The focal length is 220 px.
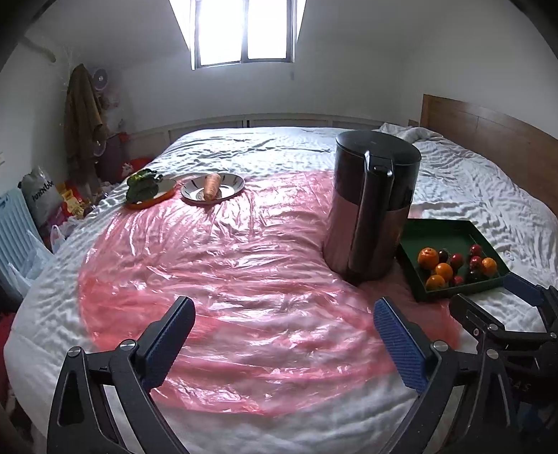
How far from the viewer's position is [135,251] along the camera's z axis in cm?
38.6

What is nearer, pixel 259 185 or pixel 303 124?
pixel 259 185

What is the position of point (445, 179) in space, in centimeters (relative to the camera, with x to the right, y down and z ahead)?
(73.6, -21.7, 74.9)

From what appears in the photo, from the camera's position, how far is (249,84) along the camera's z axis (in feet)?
5.656

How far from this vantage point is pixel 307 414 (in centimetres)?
15.9

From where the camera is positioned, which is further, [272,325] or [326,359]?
[272,325]

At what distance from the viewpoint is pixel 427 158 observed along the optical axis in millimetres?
974

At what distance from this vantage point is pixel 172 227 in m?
0.455

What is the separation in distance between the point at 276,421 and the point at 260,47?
2.437 m

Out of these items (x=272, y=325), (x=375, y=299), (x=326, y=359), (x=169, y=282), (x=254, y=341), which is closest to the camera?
(x=326, y=359)

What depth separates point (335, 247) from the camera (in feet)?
1.238

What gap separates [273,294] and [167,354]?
0.244m

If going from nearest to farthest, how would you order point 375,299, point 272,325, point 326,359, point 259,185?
point 326,359 < point 272,325 < point 375,299 < point 259,185

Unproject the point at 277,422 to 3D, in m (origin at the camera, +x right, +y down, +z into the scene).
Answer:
(-0.003, 0.192, 0.153)

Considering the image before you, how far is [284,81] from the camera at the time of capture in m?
1.724

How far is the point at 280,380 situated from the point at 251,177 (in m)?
0.595

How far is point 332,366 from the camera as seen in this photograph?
0.206 m

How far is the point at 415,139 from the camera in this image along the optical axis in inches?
44.56

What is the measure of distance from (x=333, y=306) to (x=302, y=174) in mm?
490

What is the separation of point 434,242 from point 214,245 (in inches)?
19.45

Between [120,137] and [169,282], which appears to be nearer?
[169,282]

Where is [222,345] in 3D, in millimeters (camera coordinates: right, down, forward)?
(-68, 142, 230)

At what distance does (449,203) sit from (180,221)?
803 millimetres
